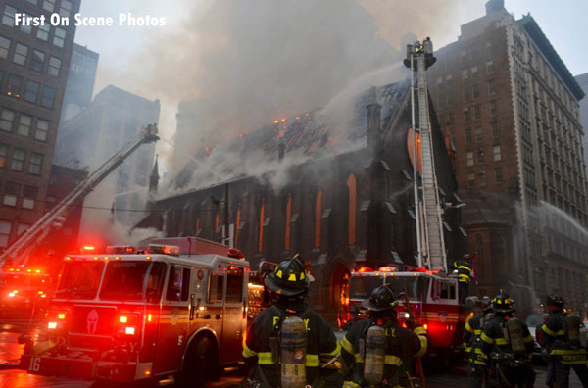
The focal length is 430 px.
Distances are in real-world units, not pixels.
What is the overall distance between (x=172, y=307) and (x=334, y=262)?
21755 mm

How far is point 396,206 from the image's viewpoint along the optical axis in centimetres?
2944

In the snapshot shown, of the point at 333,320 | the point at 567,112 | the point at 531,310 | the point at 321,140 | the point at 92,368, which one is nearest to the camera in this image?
the point at 92,368

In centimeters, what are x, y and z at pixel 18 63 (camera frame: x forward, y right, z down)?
(3644, -2362, -1120)

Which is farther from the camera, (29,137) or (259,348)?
(29,137)

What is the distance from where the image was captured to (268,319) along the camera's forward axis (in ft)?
12.5

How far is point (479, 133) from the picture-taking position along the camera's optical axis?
52.7 meters

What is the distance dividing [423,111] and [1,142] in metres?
33.4

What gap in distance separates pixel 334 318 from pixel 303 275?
81.1 feet

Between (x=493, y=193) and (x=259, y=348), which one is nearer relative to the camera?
(x=259, y=348)

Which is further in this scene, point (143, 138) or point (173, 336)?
point (143, 138)

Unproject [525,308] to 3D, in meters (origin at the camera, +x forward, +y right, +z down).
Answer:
(42.09, 22.92, 11.29)

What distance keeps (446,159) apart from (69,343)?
33.3 m

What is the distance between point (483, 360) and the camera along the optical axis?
22.0 feet

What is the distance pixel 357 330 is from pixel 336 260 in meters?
24.7

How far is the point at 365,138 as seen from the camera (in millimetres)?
30438

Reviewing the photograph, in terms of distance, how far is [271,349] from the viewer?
3666 millimetres

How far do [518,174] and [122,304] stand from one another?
162 ft

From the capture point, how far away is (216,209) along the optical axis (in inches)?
1556

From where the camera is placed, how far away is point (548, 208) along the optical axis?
52688 mm

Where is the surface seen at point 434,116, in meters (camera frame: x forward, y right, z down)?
(35.38, 11.69, -6.48)

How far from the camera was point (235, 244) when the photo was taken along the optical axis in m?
35.8

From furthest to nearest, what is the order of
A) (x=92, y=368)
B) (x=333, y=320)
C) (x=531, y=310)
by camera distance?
1. (x=531, y=310)
2. (x=333, y=320)
3. (x=92, y=368)
